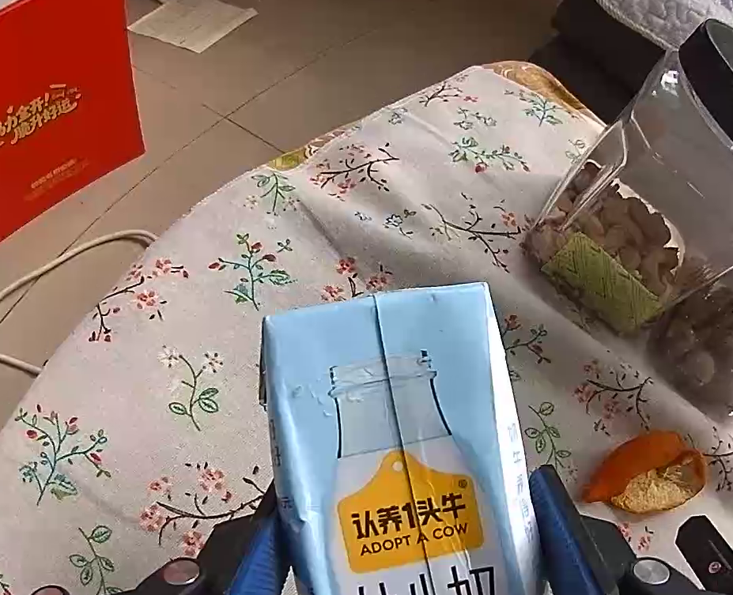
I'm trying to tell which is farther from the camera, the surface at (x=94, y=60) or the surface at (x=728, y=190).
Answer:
The surface at (x=94, y=60)
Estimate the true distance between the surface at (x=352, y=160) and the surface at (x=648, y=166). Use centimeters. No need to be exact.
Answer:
Approx. 17 centimetres
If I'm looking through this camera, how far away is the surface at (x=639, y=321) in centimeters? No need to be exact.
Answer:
Approx. 24 centimetres
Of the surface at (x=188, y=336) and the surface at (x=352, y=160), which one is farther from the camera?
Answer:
The surface at (x=352, y=160)
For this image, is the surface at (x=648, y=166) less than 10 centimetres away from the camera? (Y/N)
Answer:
N
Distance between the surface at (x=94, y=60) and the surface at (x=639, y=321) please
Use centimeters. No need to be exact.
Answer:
Approx. 54 centimetres
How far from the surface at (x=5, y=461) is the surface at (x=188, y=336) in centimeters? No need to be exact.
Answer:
Approx. 11 centimetres
